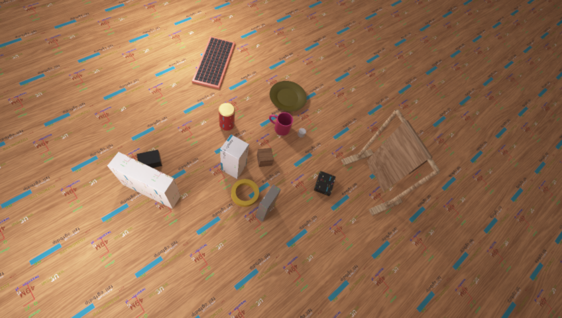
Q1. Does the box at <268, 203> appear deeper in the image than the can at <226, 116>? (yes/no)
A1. No

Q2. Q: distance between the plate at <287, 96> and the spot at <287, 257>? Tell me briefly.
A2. Around 0.75 meters.

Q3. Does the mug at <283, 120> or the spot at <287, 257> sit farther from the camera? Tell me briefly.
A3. I'd go with the mug at <283, 120>.

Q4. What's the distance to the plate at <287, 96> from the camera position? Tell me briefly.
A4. 1.50 meters, roughly.

